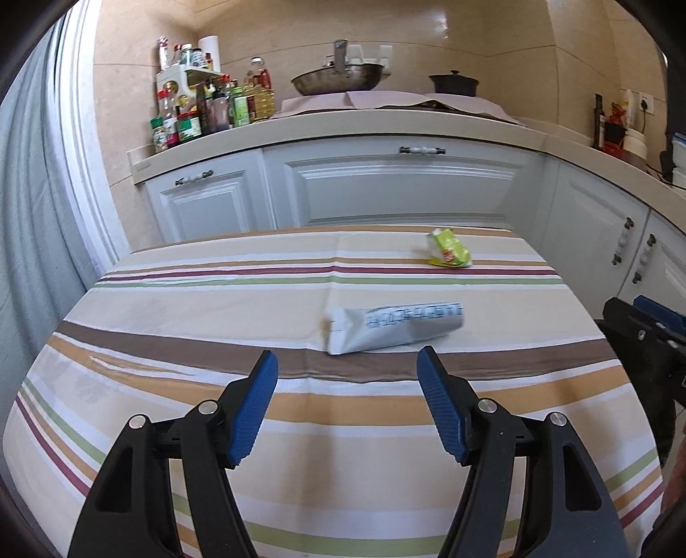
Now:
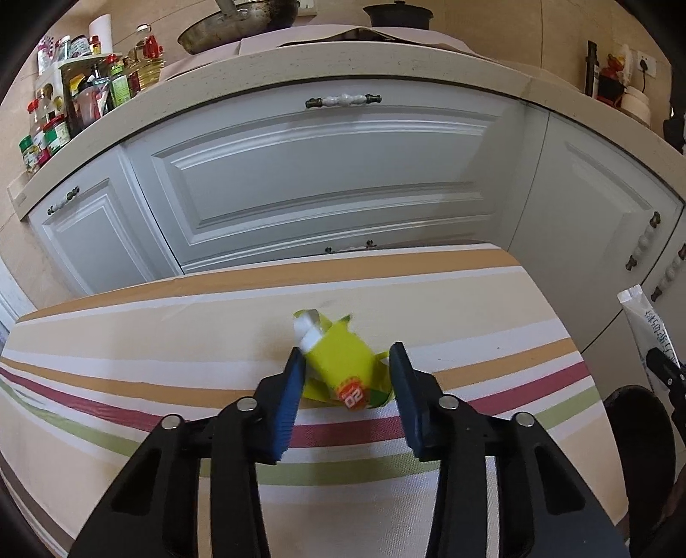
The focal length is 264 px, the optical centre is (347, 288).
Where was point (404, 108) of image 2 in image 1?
[459, 158]
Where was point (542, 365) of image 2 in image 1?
[529, 267]
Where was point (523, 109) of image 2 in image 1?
[542, 158]
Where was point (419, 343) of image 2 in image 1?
[472, 253]
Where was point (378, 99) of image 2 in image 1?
[444, 152]
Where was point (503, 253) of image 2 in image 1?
[512, 233]
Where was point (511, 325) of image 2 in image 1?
[513, 254]
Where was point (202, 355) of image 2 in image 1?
[372, 249]
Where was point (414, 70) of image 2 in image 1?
[466, 133]
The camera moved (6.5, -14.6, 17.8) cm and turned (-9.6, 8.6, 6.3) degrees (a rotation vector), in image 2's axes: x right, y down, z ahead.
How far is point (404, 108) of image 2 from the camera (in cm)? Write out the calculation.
Match in image 1: (459, 158)
Lens distortion: too large to triangulate
Estimated depth ~ 36.9 cm
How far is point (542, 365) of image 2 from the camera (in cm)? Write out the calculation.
Match in image 1: (529, 267)
Lens distortion: too large to triangulate
Estimated depth ~ 12.4 cm
